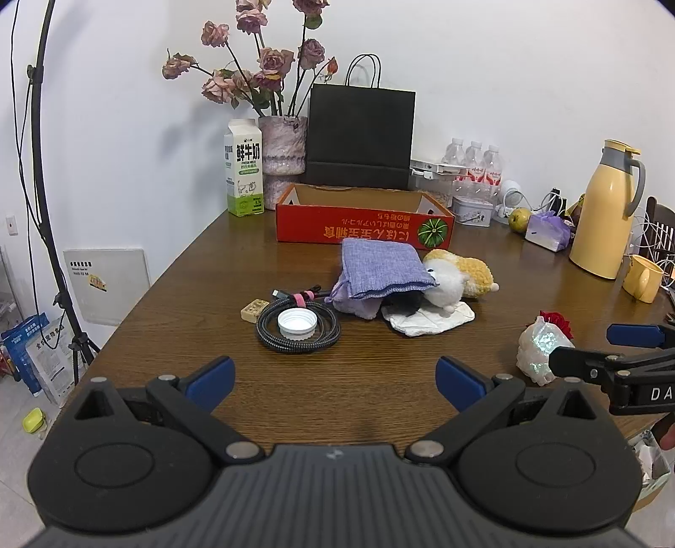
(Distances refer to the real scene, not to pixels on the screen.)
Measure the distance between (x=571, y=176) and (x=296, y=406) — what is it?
1145mm

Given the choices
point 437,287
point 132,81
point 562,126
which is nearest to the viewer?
point 437,287

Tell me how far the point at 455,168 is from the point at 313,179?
350mm

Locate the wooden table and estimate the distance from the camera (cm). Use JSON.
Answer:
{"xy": [168, 304], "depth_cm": 36.6}

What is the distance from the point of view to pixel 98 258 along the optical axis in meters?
0.912

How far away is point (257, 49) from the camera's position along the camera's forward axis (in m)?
0.670

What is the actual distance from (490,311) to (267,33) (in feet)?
2.831

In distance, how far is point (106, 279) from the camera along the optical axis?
951 millimetres

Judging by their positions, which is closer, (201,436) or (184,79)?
(201,436)

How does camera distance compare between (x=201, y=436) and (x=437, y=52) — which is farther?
(x=437, y=52)

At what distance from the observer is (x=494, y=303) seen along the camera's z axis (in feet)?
1.348

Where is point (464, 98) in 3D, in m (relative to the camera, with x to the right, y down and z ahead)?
(0.371, -0.529, 0.745)

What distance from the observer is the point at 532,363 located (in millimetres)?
250

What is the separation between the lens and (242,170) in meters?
0.674

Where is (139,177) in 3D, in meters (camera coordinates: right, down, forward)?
(-0.618, -0.326, 0.812)

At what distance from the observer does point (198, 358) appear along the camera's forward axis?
0.927 feet

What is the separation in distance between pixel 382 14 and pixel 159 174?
0.805 m

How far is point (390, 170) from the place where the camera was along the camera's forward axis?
734 millimetres
